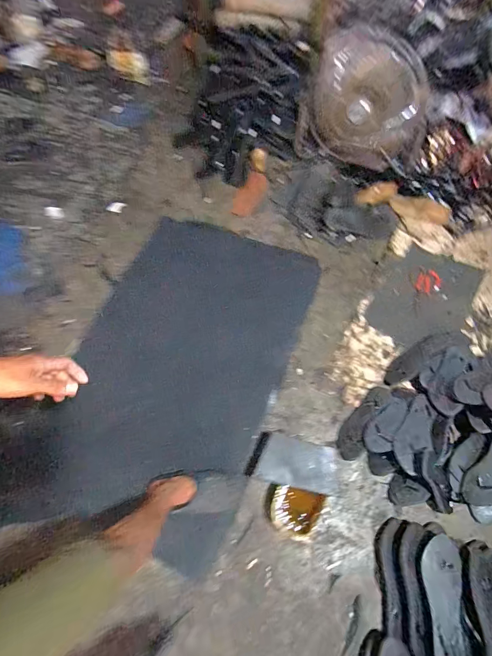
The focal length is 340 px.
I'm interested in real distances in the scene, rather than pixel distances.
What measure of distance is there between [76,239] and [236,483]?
112.3cm

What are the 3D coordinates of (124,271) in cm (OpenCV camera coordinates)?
(-48.7, -22.8, 134.3)

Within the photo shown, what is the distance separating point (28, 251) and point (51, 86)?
0.909m

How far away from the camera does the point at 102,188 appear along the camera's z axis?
4.937ft

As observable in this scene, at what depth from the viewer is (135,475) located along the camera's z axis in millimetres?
1029

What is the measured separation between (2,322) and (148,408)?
62.3 centimetres

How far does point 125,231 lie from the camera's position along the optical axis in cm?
140.0

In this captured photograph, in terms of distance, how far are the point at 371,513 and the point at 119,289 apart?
44.54 inches

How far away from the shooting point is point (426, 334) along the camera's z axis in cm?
107.5

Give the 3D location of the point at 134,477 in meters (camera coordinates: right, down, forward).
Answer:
(-0.341, 0.456, 1.026)

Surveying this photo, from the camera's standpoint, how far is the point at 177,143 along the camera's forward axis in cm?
155.5

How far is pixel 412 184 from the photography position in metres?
1.324

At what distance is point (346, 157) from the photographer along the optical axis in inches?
56.52

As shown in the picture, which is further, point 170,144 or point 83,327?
point 170,144

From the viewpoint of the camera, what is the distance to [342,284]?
1203 millimetres

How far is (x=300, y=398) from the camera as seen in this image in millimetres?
1043

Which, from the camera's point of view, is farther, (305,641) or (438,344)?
(438,344)

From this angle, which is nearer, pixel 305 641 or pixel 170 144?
pixel 305 641

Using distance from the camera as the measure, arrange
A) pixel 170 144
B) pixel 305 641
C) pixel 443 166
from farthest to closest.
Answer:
1. pixel 170 144
2. pixel 443 166
3. pixel 305 641

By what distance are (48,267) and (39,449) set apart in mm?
702

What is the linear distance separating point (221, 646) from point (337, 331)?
89.6 cm

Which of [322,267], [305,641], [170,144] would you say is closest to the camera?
[305,641]

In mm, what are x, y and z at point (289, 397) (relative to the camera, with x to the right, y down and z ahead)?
(137, 218, 1046)
